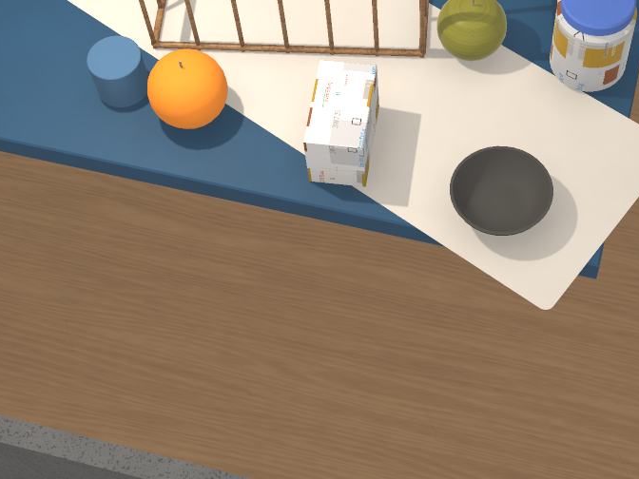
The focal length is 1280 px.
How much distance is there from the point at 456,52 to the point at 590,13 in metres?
0.150

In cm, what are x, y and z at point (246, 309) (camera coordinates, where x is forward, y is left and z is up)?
(203.7, 11.6, -11.1)

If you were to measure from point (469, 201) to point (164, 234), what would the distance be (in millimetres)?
945

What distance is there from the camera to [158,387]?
78.11 inches

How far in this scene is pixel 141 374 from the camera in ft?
6.549

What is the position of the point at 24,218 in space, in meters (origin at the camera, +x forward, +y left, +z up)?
(2.149, 0.493, 0.036)

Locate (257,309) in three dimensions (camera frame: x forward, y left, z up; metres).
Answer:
(2.036, 0.099, -0.111)

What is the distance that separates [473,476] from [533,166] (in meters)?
0.754

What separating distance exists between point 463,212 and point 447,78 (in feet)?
0.570

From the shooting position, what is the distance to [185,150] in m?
1.321

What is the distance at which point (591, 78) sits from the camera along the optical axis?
1293mm

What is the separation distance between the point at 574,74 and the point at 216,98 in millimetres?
365

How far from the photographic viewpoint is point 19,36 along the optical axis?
140.8 cm

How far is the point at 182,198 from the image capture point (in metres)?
2.146

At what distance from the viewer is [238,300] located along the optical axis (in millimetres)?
2046

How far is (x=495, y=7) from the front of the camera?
4.285 ft

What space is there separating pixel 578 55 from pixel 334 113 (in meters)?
0.253

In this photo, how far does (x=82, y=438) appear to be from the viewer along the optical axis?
3.165ft
